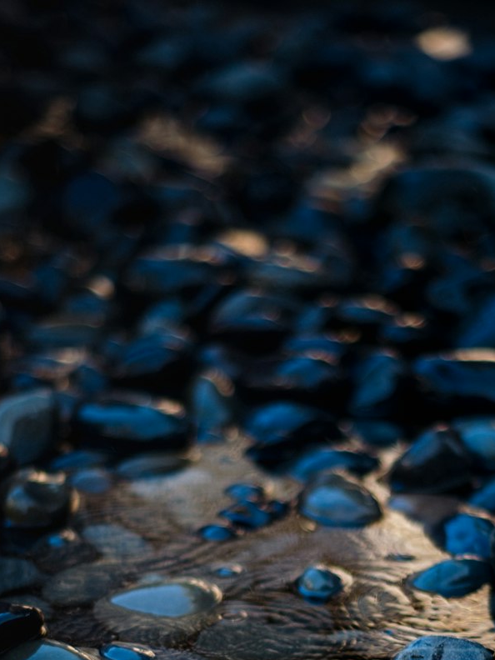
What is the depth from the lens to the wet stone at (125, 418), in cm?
148.0
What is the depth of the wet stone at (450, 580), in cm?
137.7
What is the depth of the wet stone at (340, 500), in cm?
143.1
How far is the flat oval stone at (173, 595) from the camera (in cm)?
136.4
